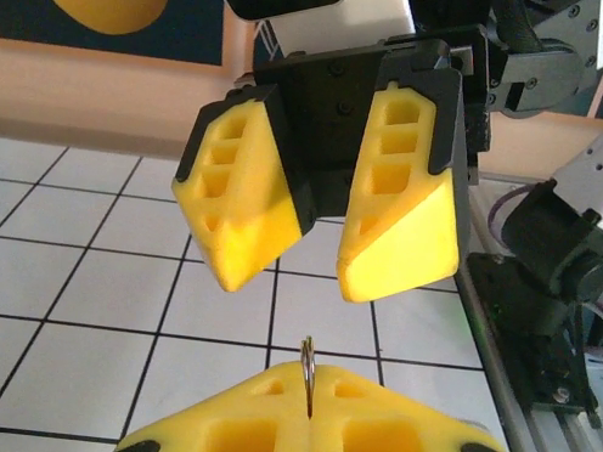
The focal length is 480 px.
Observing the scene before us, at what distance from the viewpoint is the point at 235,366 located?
41.3 centimetres

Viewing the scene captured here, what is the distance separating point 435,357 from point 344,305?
0.099 m

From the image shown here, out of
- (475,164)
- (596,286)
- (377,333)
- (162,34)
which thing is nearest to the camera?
(475,164)

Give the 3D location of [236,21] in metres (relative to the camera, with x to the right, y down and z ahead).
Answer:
(-0.086, -0.272, 0.630)

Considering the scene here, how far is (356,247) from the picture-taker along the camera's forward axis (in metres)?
0.114

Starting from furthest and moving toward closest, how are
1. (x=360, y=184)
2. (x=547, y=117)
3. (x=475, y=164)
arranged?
(x=547, y=117) → (x=475, y=164) → (x=360, y=184)

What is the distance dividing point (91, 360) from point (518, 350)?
384 mm

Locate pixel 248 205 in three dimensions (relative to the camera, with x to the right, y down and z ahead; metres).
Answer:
(-0.016, -0.006, 0.145)

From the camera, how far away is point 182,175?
15.2cm

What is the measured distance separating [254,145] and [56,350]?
0.341 metres

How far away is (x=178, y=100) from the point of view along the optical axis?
2.276 feet

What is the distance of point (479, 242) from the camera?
0.605 metres

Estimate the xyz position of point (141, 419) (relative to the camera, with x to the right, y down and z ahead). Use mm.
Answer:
(-121, 147, 364)

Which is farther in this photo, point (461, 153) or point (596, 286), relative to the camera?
point (596, 286)

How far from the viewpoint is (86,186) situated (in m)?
0.586

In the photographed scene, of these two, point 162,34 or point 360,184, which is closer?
point 360,184

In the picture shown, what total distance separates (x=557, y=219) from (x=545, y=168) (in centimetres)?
39.6

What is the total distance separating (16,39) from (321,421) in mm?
754

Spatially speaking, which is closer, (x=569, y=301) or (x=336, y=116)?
(x=336, y=116)

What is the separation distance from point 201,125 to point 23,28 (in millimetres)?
628

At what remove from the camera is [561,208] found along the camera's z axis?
0.401 m

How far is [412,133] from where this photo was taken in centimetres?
12.9

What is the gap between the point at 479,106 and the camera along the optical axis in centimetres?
16.7
